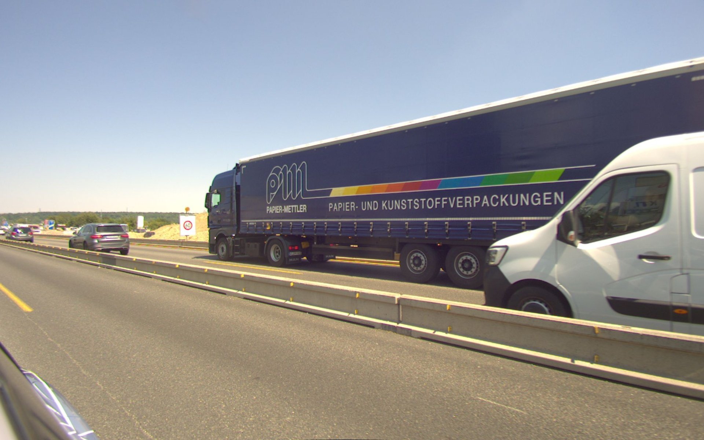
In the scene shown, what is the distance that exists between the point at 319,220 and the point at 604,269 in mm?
8191

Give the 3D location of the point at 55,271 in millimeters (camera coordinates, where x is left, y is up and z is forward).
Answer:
(9917, -1761, 12468)

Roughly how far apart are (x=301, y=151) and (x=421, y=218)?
4.94 meters

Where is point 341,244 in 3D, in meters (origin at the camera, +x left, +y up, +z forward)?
(0.16, -0.79, 11.43)

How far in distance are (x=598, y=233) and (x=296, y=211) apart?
8.92 meters

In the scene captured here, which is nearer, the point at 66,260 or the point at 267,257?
the point at 267,257

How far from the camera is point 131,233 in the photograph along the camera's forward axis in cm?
1810

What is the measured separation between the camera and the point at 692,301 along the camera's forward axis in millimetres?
3584

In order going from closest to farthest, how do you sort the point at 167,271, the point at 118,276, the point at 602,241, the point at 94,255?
the point at 602,241 → the point at 167,271 → the point at 118,276 → the point at 94,255

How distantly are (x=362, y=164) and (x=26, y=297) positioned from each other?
826 centimetres

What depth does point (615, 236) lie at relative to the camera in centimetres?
408

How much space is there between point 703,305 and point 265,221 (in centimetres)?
1167

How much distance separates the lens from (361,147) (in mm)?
10233

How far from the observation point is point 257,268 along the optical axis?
12887mm

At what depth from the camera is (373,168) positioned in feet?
32.7

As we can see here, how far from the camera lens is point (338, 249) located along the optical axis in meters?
13.3

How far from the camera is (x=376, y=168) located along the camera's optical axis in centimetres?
990

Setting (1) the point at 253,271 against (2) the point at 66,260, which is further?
(2) the point at 66,260

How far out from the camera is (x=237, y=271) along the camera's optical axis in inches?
469

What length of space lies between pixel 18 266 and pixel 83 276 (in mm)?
6175

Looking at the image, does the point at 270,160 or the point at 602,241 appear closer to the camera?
the point at 602,241

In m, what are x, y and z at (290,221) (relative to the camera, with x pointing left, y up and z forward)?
(1.88, -0.09, 12.30)

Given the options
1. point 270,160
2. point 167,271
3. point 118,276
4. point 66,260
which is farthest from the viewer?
point 66,260
